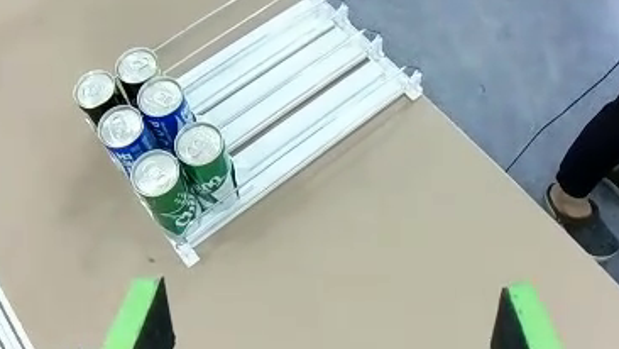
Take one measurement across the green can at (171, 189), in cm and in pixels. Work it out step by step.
Physical size ≈ 4.8 cm
Endpoints: (146, 204), (186, 182)
Apparent size = √((186 - 146)² + (204 - 182)²) = 46 px
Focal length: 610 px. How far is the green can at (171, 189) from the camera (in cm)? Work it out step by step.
Depth = focal length · physical size / apparent size = 610 · 4.8 / 46 = 63.7 cm
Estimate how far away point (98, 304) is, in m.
0.677
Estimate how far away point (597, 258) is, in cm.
158.2
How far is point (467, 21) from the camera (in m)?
2.008
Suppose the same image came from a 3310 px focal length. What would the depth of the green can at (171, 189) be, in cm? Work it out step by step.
Depth = focal length · physical size / apparent size = 3310 · 4.8 / 46 = 345.4 cm
